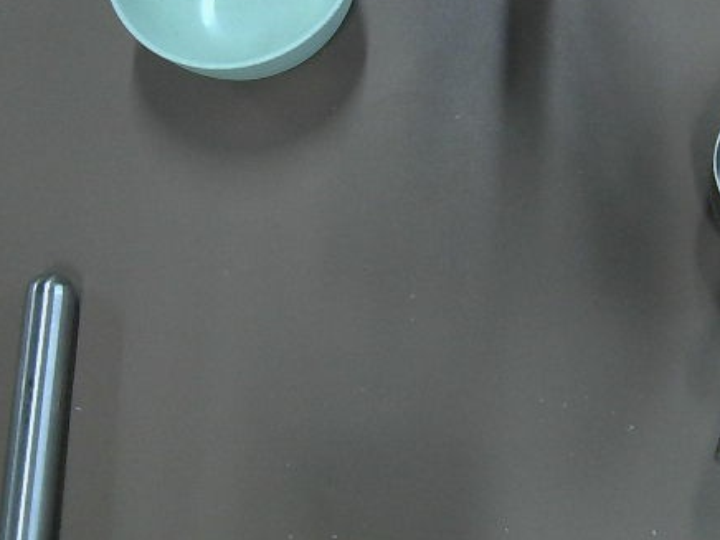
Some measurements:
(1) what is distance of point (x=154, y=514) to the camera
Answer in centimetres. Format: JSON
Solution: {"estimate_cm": 40.0}
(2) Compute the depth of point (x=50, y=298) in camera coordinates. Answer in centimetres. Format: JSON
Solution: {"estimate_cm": 41.3}
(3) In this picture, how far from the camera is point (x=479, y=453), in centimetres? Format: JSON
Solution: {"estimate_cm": 37.8}
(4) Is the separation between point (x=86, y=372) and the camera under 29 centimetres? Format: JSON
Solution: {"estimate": false}
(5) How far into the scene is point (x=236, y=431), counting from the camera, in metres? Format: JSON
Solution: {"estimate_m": 0.401}
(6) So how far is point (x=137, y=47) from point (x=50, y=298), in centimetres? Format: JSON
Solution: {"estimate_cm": 15.3}
